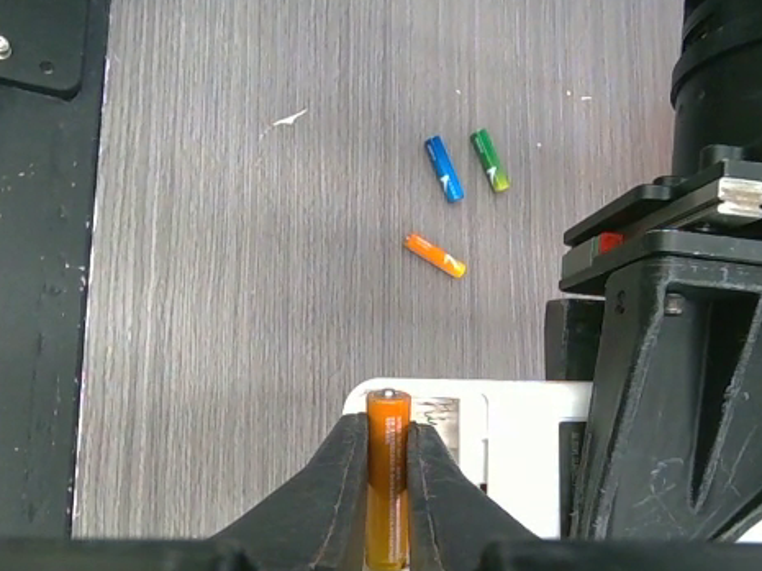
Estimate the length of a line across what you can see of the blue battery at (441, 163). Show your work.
Real span ≈ 4.2 cm
Edges: (432, 139), (457, 201)
Span in pixels = √((457 - 432)² + (201 - 139)²) = 67 px
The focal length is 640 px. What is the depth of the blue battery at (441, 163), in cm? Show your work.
Depth = focal length × real span / span in pixels = 640 × 4.2 / 67 = 40.1 cm
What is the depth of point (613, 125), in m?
0.49
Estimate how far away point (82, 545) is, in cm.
3.4
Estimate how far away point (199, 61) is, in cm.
35.0
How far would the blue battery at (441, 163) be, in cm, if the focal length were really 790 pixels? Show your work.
Depth = focal length × real span / span in pixels = 790 × 4.2 / 67 = 49.5 cm
